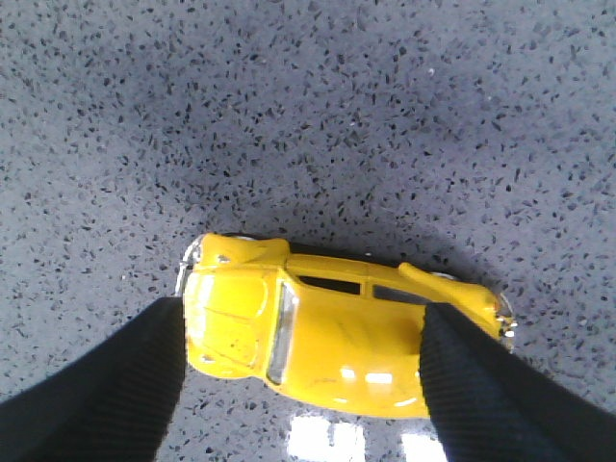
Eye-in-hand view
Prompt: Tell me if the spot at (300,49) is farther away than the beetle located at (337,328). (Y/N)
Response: Y

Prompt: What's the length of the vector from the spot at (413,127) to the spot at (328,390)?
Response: approx. 9.2 centimetres

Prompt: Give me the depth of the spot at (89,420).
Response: approx. 6.9 centimetres

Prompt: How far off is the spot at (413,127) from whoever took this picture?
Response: approx. 16.6 centimetres

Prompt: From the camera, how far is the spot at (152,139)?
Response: approx. 17.4 centimetres

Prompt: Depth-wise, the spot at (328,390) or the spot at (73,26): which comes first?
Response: the spot at (328,390)

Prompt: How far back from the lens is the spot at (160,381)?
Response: approx. 10.0 centimetres

